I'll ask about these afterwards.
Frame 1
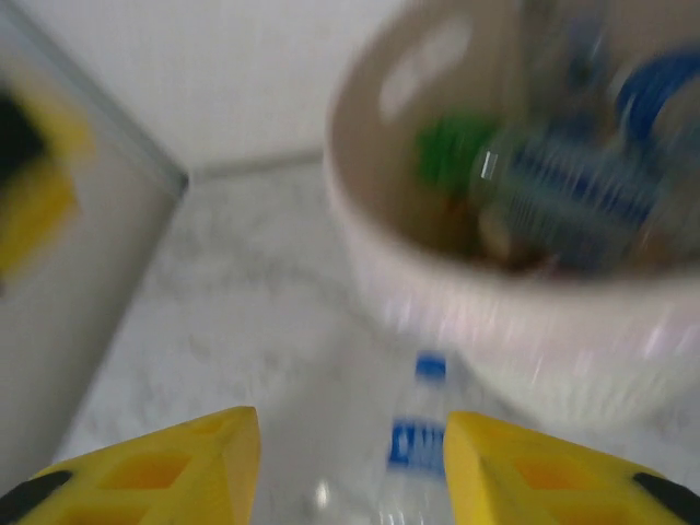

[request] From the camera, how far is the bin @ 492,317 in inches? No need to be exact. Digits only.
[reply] 6
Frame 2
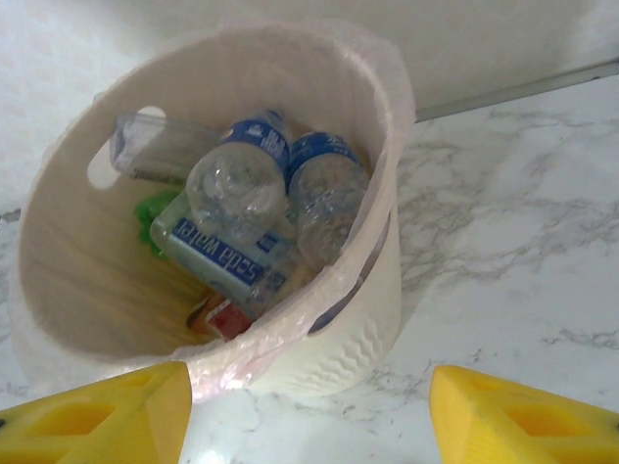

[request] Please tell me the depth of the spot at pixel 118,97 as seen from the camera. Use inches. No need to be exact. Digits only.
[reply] 12
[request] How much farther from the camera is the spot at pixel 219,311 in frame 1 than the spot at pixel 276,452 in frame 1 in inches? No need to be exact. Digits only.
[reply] 6
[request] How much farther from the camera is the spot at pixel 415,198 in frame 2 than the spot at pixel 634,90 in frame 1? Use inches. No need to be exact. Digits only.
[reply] 10
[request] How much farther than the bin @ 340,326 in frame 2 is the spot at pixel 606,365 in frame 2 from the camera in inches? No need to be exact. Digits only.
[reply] 5
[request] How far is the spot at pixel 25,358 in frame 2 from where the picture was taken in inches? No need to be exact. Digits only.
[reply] 9
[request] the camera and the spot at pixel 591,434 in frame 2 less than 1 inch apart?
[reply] no
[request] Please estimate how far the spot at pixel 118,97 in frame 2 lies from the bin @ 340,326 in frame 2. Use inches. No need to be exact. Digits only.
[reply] 10
